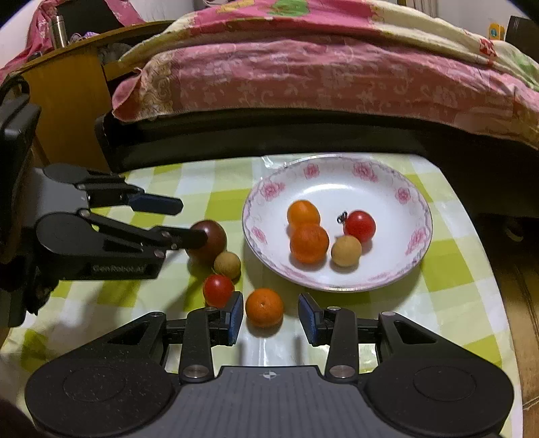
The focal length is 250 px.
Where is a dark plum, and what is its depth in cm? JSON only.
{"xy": [211, 241], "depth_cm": 22.3}
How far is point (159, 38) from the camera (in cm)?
29.5
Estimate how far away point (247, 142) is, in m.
0.35
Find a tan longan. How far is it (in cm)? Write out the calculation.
Position in the image: (346, 251)
Opposite edges: (340, 268), (351, 236)
Apparent size = √((351 − 340)² + (268 − 236)²) = 34 px
Actual size ≈ 2.9 cm
Depth = focal length × actual size / apparent size = 250 × 2.9 / 34 = 21.3 cm
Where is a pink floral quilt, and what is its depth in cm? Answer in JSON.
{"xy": [320, 67], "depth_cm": 26.7}
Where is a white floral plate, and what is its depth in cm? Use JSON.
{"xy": [387, 172], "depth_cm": 25.5}
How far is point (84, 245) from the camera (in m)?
0.11
